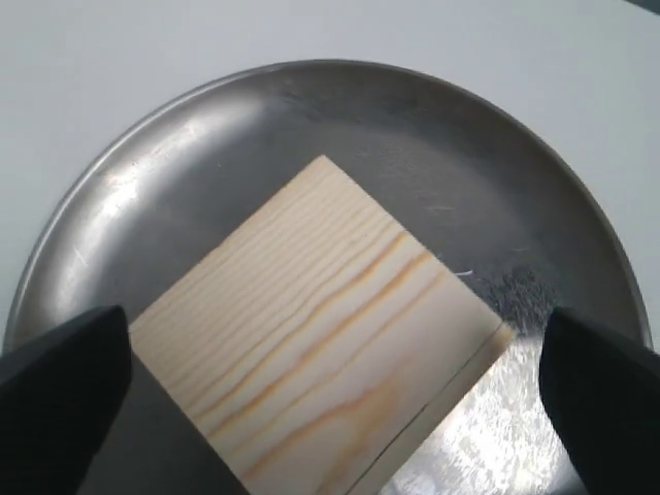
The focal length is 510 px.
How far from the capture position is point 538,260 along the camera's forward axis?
231mm

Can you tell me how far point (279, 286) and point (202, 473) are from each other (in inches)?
4.36

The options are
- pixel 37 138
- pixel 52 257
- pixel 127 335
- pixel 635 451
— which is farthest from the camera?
pixel 37 138

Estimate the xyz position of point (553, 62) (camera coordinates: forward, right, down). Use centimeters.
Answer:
(26.8, 11.7, -8.6)

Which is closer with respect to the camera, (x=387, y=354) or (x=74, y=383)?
(x=74, y=383)

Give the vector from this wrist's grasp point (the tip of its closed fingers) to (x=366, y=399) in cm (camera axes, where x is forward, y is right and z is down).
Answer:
(0.7, 0.8, 1.0)

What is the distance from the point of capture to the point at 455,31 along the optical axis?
27.3 centimetres

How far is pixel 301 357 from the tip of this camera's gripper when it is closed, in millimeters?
14

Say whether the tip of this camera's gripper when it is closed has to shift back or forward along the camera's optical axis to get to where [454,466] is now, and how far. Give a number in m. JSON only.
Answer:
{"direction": "forward", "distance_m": 0.085}

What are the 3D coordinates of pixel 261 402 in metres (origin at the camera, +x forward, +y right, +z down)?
(0.128, -0.017, 0.044)

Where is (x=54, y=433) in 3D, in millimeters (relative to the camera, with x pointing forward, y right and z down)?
(92, -49, 37)

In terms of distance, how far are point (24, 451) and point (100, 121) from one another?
203mm

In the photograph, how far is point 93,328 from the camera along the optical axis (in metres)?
0.103

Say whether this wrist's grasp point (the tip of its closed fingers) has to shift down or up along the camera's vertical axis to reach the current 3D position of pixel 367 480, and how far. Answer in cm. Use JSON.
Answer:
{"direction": "down", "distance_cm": 2.7}

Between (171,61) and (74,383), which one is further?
(171,61)

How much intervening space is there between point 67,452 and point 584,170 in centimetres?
24.0

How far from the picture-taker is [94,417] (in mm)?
105

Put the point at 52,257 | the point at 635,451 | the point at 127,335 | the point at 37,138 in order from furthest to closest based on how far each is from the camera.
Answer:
1. the point at 37,138
2. the point at 52,257
3. the point at 127,335
4. the point at 635,451

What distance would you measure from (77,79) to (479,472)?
0.859 feet

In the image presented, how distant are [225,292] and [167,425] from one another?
101 mm

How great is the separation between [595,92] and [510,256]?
10.2 centimetres

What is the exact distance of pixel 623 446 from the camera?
0.090 metres

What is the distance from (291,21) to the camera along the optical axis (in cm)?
27.5

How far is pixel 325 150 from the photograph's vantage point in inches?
9.71

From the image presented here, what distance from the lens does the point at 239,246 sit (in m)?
0.142

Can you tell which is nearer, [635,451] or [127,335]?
[635,451]

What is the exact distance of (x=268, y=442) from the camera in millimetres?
125
